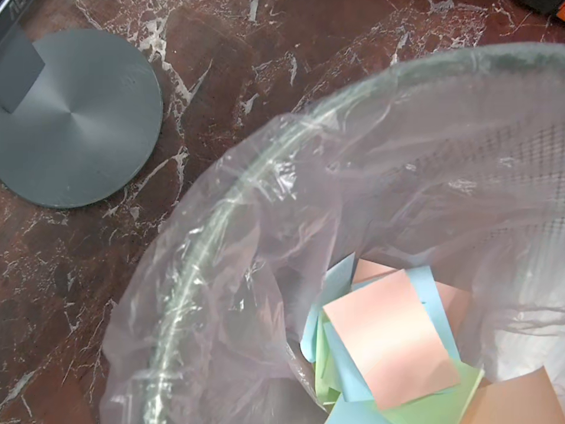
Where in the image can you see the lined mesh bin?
[166, 334]

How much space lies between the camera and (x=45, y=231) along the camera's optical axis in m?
0.379

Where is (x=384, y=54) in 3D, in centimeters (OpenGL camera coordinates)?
(10.5, 15.7, -47.9)

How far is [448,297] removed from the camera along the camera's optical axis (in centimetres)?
27.7

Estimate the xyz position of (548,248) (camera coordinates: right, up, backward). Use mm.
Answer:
(122, -18, -211)

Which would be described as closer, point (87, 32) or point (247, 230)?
point (247, 230)

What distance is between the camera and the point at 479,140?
175 millimetres

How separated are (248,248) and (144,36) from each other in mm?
402

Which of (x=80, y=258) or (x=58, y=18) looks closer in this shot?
(x=80, y=258)

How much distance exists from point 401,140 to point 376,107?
24 millimetres

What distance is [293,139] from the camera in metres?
0.131

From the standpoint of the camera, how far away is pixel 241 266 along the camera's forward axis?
0.148 meters

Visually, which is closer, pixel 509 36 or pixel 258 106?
pixel 258 106

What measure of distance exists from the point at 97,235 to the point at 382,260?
0.905 ft

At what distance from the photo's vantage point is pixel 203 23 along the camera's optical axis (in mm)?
471

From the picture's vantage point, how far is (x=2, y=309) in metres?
0.350

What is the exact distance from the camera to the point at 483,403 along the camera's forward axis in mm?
242

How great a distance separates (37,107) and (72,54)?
70 mm

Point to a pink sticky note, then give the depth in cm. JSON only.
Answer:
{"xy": [390, 343], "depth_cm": 27.1}
